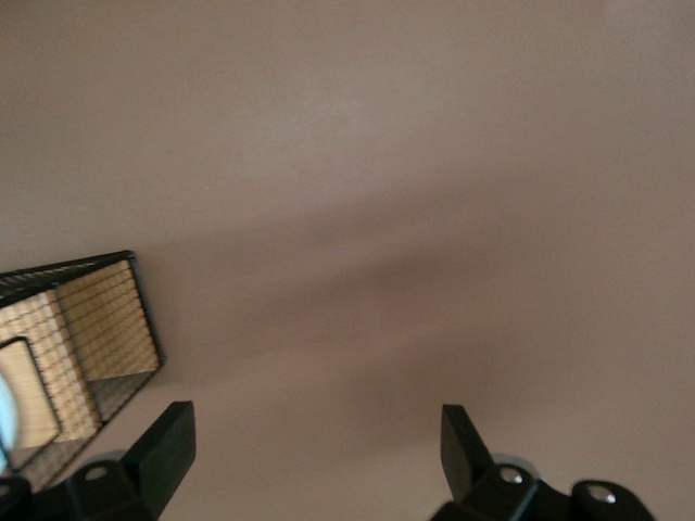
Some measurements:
> Estimate the camera's range to the basket at (76, 347). Answer in mm.
I'd say 425 mm.
> Can you tell how much farther the camera is from the spot at pixel (350, 434) than from the spot at pixel (270, 180), in mm?
77 mm more distance.
> Could you work out the distance between the spot at pixel (350, 434) and the basket at (76, 347), in mm?
It comes to 359 mm.
> What's the camera's distance to the spot at pixel (531, 234), in mm?
526 mm from the camera.
> Which is closer: the spot at pixel (225, 116), the spot at pixel (158, 396)?
The spot at pixel (225, 116) is the nearer one.
> The spot at pixel (577, 248) is how far from the camera, in mm?
Depth: 529 mm.
> How far is the spot at pixel (217, 161) from where the picture was taken, in mm?
Looks like 506 mm.
